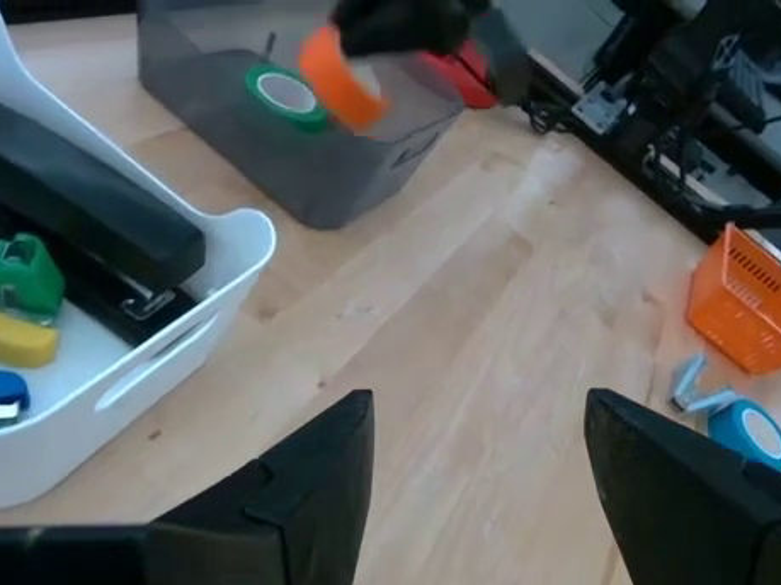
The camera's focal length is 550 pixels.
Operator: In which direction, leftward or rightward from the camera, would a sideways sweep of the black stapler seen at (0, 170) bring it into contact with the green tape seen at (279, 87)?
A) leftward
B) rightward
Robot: B
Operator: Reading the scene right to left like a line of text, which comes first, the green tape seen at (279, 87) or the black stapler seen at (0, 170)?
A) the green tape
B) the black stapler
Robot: A
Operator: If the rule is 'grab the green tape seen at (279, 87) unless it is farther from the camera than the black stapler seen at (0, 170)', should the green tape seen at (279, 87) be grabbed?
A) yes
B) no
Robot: B
